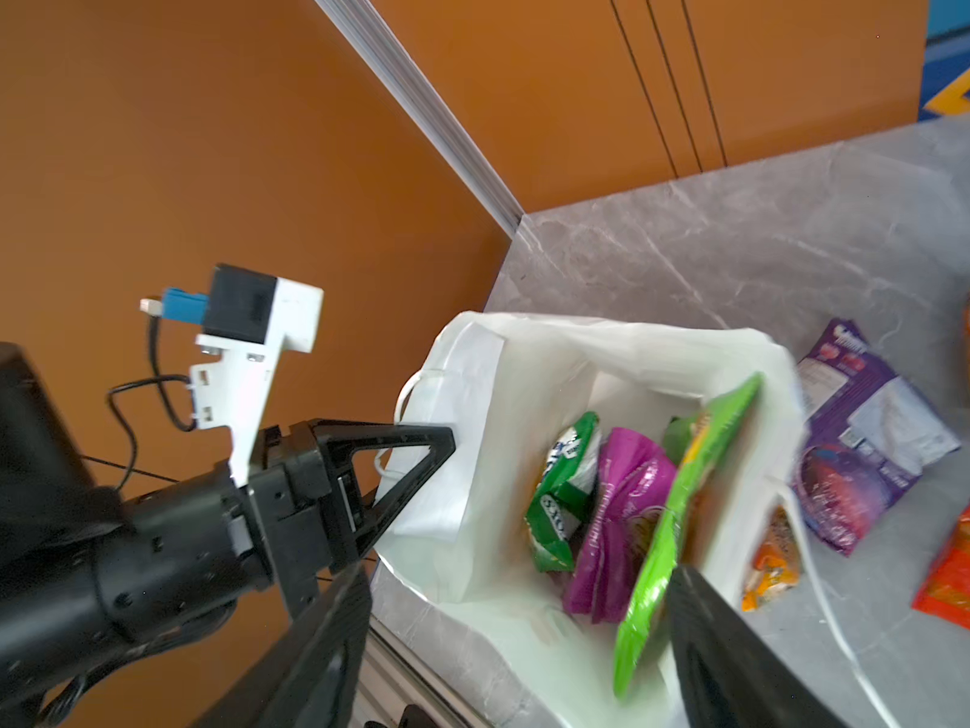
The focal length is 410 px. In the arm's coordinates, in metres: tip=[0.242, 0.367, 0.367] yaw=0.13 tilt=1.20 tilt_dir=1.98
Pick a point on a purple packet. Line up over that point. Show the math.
Purple packet: pixel (862, 441)
Going straight down, the gripper lands at: (773, 649)
Offset right in the image ≈ 0.114 m
Offset up in the image ≈ 0.124 m
Image right, in the arm's axes = (cos(yaw), sin(yaw)) = (cos(0.13), sin(0.13)) = (0.992, 0.130)
Image up, in the arm's axes = (-sin(yaw), cos(yaw)) = (-0.130, 0.992)
Move = offset right * image right + offset up * image up = 0.114 * (0.992, 0.130) + 0.124 * (-0.130, 0.992) = (0.097, 0.138) m
New position = tip + move = (0.242, 0.367) + (0.097, 0.138) = (0.339, 0.505) m
Distance to move = sqrt(0.097^2 + 0.138^2) = 0.169 m
Lined up already (within 0.02 m)? 0.169 >= 0.02, so no
